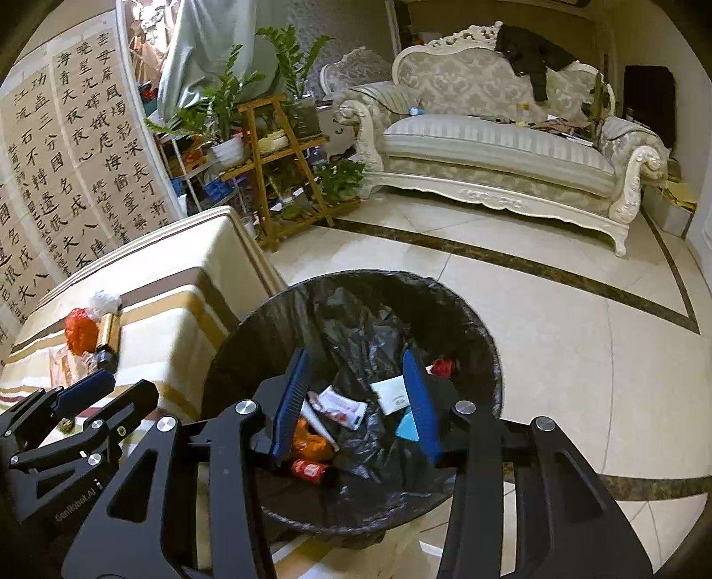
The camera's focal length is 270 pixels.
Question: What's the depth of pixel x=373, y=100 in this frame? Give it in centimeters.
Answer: Pixel x=373, y=100 sits about 122.6 centimeters away.

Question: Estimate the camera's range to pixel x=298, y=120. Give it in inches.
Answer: I'd say 43.5 inches.

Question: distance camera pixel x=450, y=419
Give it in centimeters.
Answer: Roughly 7.4 centimeters from the viewpoint.

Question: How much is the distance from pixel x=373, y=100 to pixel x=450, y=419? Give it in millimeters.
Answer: Estimated: 1559 millimeters.

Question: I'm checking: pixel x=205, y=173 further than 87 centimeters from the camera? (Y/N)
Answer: Y

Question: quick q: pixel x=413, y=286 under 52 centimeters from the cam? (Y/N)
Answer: Y

